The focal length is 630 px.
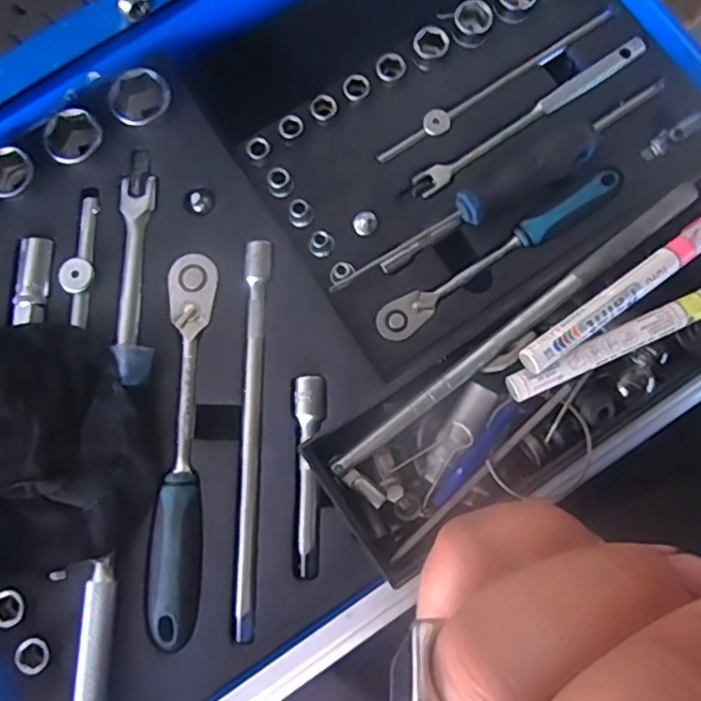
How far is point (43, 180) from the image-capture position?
0.425 meters

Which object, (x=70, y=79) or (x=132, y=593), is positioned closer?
(x=132, y=593)

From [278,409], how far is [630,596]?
312 millimetres

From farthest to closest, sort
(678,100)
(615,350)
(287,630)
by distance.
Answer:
(678,100), (287,630), (615,350)

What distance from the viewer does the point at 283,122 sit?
421 millimetres

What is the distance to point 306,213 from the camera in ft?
1.369

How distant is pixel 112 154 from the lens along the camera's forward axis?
0.430 metres

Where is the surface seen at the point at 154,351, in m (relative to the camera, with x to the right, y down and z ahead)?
(-0.125, 0.001, 0.400)

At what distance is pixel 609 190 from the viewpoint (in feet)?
1.363

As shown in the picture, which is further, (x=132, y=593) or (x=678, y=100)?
(x=678, y=100)

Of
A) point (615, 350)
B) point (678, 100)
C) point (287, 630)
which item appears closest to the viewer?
point (615, 350)

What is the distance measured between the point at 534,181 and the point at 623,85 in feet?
0.339

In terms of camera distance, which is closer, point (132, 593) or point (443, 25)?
point (132, 593)

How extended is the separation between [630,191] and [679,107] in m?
0.071

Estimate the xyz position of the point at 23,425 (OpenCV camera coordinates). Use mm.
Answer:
(-199, 46, 383)

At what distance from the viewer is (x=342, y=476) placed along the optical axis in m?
0.353

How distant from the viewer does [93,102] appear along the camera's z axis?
0.427 metres

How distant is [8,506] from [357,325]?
0.790ft

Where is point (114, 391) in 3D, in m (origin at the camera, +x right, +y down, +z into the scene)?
(-0.147, 0.025, 0.390)

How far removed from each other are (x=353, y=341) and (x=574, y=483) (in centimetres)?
15.5

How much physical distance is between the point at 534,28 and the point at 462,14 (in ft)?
0.171

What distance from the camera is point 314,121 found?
42.6cm

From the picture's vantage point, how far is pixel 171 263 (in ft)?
1.359
